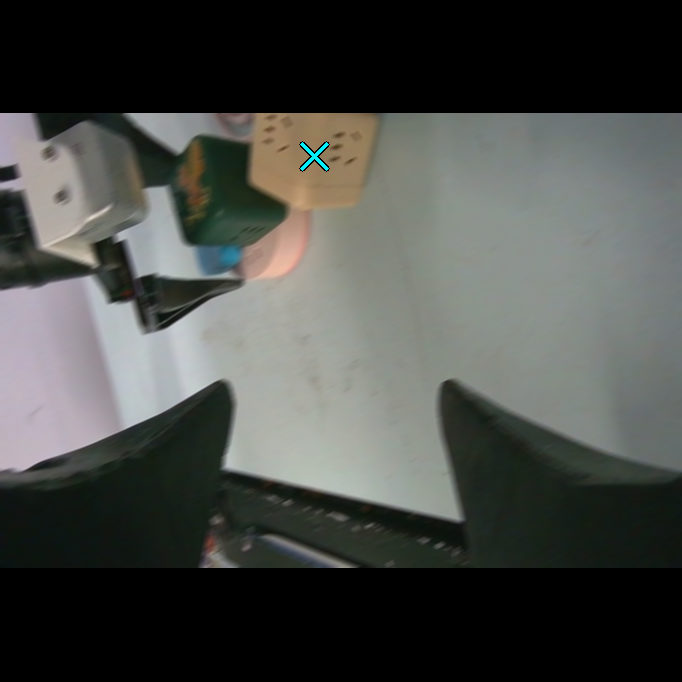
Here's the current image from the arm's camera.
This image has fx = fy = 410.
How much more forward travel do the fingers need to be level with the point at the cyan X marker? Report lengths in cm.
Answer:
14.0 cm
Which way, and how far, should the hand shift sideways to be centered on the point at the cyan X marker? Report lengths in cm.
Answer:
left: 1.1 cm
